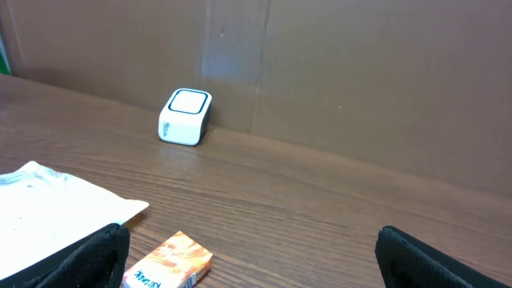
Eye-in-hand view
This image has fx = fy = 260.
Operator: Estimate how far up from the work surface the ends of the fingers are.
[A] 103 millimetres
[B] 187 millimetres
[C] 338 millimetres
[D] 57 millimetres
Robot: B
